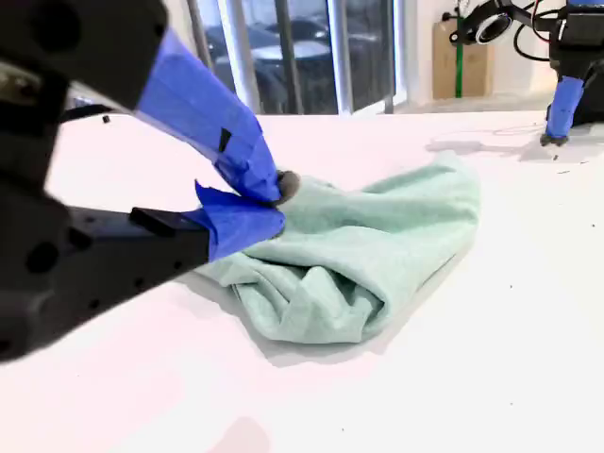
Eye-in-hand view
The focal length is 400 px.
Tell me how far it is between the spot at pixel (x=479, y=410) and the spot at pixel (x=574, y=337). Measure in cm. No need to be exact.
5 cm
depth of the spot at pixel (x=559, y=388)
Measure in cm. No need to be exact.
13 cm
Please determine whether the spot at pixel (x=160, y=361) is closer to the camera than the spot at pixel (x=380, y=383).
no
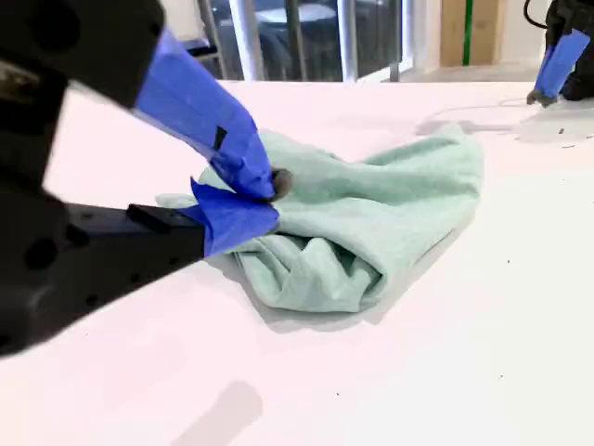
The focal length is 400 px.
Tell me how far it is between the spot at pixel (x=312, y=287) and the spot at pixel (x=436, y=259). Measure in cm. No need to be exact.
7 cm
depth of the spot at pixel (x=241, y=325)
Measure in cm. No need to be exact.
16 cm
Please determine whether the spot at pixel (x=190, y=273) is closer to the camera than the spot at pixel (x=473, y=306).
no
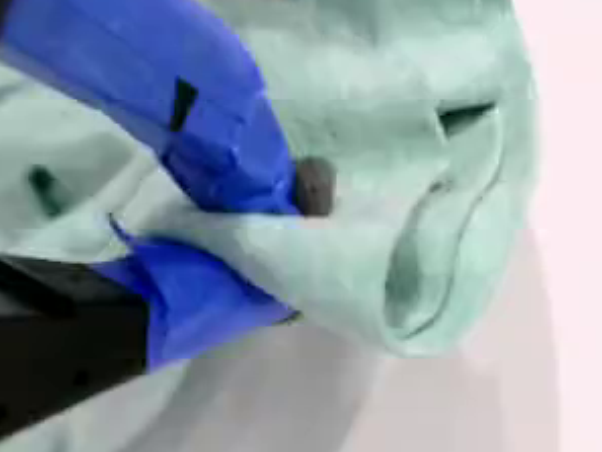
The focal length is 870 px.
Tell me how far it is between the spot at pixel (x=584, y=408) and the spot at pixel (x=544, y=230). Measure in cm. No need to be exact.
4 cm
depth of the spot at pixel (x=584, y=408)
Measure in cm. No need to be exact.
17 cm
Please determine whether the spot at pixel (x=586, y=402) is closer to the camera than the spot at pixel (x=570, y=21).
yes
